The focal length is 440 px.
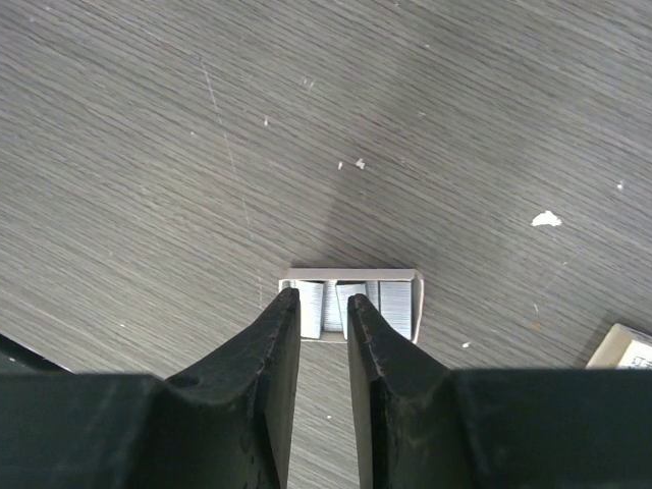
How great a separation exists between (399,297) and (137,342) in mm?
141

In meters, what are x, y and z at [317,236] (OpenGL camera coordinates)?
(-0.004, 0.003, -0.190)

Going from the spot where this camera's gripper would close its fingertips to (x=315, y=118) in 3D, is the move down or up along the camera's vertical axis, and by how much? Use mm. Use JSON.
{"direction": "up", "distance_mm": 69}

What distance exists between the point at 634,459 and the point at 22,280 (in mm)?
269

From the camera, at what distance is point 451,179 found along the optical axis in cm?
17.1

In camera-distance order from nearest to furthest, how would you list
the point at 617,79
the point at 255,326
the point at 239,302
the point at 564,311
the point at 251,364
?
the point at 251,364
the point at 255,326
the point at 617,79
the point at 564,311
the point at 239,302

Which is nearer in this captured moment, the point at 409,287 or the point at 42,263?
the point at 409,287

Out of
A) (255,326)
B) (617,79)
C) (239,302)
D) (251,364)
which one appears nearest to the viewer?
(251,364)

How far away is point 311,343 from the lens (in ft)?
0.68

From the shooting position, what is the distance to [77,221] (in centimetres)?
21.2

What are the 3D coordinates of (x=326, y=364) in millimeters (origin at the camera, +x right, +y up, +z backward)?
(0, -57, -209)

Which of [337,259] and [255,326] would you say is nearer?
[255,326]

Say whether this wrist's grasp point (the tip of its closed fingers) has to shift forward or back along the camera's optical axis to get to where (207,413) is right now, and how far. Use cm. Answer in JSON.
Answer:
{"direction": "back", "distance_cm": 10.5}

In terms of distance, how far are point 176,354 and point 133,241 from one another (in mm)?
61

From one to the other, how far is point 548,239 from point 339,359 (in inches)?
4.12

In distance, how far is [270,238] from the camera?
0.19 m

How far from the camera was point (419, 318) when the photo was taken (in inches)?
7.38

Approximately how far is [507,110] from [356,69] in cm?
5.8

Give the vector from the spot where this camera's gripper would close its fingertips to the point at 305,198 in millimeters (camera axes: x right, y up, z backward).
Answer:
(-7, 39, -36)

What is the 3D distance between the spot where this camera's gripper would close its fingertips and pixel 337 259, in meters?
0.04

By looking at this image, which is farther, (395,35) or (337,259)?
(337,259)

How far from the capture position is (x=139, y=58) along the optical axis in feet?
0.59

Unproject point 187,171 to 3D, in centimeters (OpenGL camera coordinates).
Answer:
(-6.0, 3.2, -19.2)

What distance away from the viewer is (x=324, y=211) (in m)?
0.18

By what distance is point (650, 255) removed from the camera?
165 mm

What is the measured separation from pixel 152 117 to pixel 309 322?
0.359 ft

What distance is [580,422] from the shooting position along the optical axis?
0.03 m
